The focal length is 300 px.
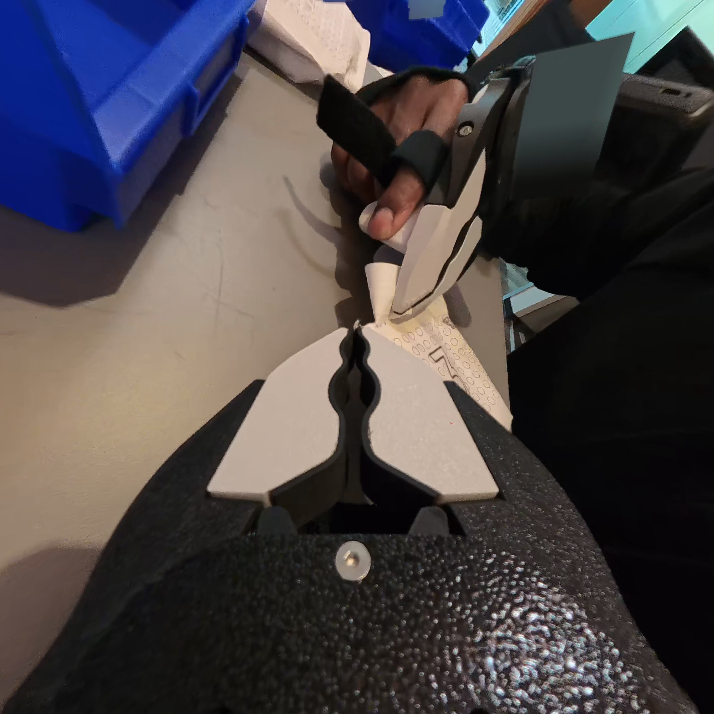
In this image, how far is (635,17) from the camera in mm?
2920

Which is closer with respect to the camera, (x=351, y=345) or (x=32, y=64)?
(x=32, y=64)

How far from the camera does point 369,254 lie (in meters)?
0.225

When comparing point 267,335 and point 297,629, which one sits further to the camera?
point 267,335

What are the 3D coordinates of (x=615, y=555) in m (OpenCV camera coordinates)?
(0.160, 0.123, 0.186)

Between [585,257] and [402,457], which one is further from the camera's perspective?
[585,257]

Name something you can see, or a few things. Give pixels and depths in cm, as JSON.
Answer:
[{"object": "grey table", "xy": [154, 347], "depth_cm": 12.3}]

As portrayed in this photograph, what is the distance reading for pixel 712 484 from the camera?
17.0 centimetres

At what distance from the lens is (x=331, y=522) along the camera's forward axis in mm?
140

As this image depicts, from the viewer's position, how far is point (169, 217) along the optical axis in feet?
0.475

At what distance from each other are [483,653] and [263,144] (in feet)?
0.828

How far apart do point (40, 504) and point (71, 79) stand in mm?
113

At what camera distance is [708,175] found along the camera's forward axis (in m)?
0.254

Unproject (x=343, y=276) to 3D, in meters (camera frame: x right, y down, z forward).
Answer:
(-0.009, -0.054, 0.201)

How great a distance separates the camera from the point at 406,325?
0.182 metres

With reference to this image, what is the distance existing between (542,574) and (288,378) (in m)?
0.076

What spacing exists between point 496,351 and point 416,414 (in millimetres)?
239

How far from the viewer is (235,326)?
146 mm
